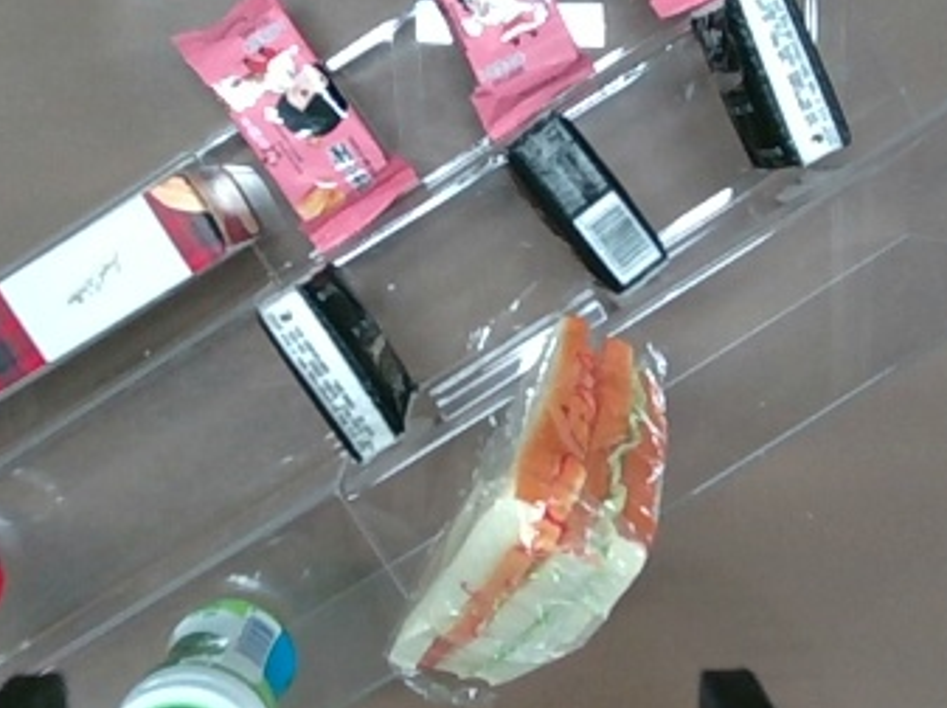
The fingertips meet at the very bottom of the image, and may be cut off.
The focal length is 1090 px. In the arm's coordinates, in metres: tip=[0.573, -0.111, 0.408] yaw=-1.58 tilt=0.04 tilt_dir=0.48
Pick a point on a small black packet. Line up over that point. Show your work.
Small black packet: pixel (557, 169)
Where the gripper would land: (462, 336)
Error right in the image ≈ 0.041 m
Error up in the image ≈ 0.081 m
Image right, in the arm's axes = (cos(yaw), sin(yaw)) = (cos(-1.58), sin(-1.58)) = (-0.009, -1.000)
Image up, in the arm's axes = (-sin(yaw), cos(yaw)) = (1.000, -0.009)
Move = error right * image right + error up * image up = 0.041 * (-0.009, -1.000) + 0.081 * (1.000, -0.009) = (0.081, -0.042) m
Target = tip + move = (0.573, -0.111) + (0.081, -0.042) = (0.654, -0.153) m
Distance to move = sqrt(0.081^2 + (-0.042)^2) = 0.091 m
Lined up before moving (within 0.02 m)? 0.091 >= 0.02, so no
